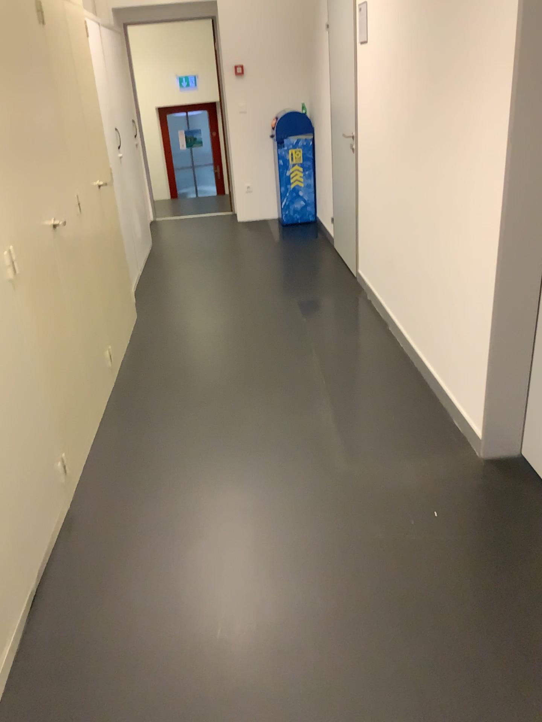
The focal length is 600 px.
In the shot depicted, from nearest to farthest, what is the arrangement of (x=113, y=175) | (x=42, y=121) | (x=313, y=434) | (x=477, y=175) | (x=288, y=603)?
1. (x=288, y=603)
2. (x=477, y=175)
3. (x=42, y=121)
4. (x=313, y=434)
5. (x=113, y=175)

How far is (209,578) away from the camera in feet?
6.32

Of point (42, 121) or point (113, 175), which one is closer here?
point (42, 121)

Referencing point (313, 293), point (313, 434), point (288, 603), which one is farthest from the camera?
point (313, 293)

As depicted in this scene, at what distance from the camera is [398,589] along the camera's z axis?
6.01 ft

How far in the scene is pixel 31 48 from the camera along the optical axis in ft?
7.46

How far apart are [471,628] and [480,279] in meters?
1.20

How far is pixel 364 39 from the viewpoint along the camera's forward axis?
11.8 feet

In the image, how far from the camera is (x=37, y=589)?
1921mm

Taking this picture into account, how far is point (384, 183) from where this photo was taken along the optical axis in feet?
11.7

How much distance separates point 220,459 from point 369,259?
6.92 ft

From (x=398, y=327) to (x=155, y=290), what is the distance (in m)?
1.99

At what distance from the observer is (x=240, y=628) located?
68.4 inches

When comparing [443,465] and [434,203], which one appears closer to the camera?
[443,465]

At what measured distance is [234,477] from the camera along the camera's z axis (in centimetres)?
241

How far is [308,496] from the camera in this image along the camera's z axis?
89.3 inches

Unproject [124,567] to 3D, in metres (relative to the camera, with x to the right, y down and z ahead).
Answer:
(-0.48, 0.71, 2.00)

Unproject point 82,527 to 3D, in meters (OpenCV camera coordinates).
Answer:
(-0.69, 0.64, 2.20)

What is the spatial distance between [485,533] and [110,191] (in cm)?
277

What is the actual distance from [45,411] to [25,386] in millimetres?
170

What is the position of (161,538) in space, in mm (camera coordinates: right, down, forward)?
(-382, 652, 2113)

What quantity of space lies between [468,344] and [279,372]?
3.65ft

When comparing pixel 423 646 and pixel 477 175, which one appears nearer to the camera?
pixel 423 646
